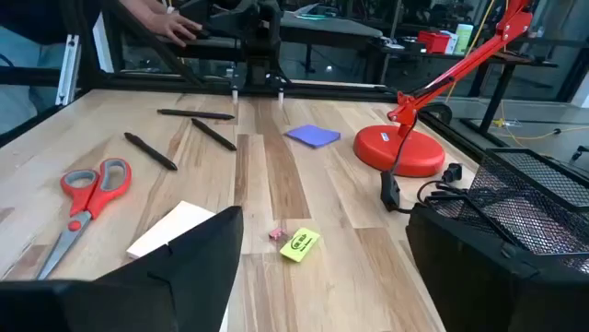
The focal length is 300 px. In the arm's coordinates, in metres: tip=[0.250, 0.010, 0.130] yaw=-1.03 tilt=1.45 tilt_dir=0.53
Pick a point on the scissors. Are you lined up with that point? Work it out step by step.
Scissors: at (93, 195)
Where the gripper would land if lowered straight down: below the picture
Gap right in the picture ≈ -0.225 m
Gap up in the picture ≈ 0.183 m
Picture right, in the arm's axes = (cos(yaw), sin(yaw)) = (cos(-1.03), sin(-1.03)) = (0.515, -0.857)
Picture up, in the arm's axes = (-sin(yaw), cos(yaw)) = (0.857, 0.515)
Move = gap right × picture right + gap up × picture up = -0.225 × (0.515, -0.857) + 0.183 × (0.857, 0.515) = (0.041, 0.287) m
New position = tip + move = (0.250, 0.010) + (0.041, 0.287) = (0.291, 0.297) m
Distance to move = √(0.041² + 0.287²) = 0.290 m
Lined up (within 0.02 m)? 0.290 ≥ 0.02, so no
